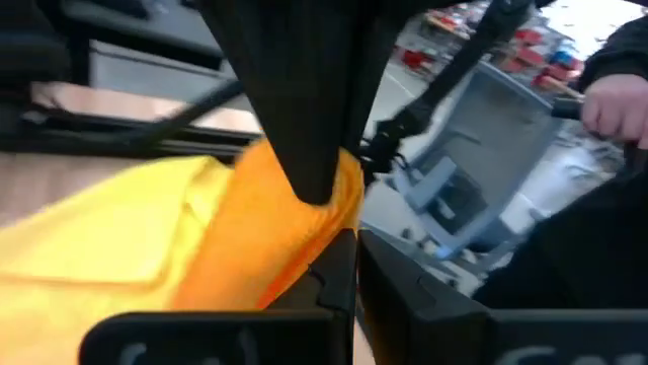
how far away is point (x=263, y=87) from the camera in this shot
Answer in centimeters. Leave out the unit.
9.5

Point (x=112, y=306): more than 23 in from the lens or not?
no

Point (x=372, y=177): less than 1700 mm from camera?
yes

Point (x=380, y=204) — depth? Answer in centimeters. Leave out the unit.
179.8

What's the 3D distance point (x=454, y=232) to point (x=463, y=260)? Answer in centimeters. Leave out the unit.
16.2

